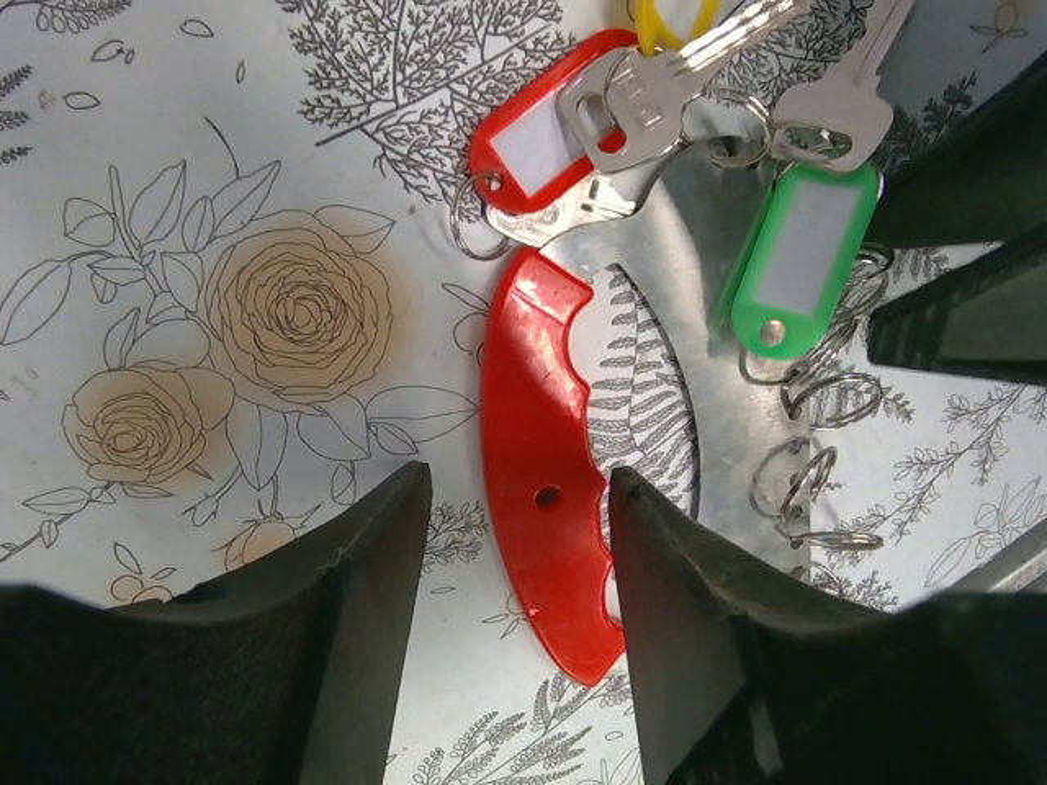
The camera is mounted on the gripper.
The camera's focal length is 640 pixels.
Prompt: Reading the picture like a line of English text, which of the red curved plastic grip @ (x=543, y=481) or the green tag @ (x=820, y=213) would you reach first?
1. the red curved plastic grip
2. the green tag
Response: 1. the red curved plastic grip

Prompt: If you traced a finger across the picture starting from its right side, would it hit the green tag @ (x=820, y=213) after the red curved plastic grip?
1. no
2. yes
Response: 1. no

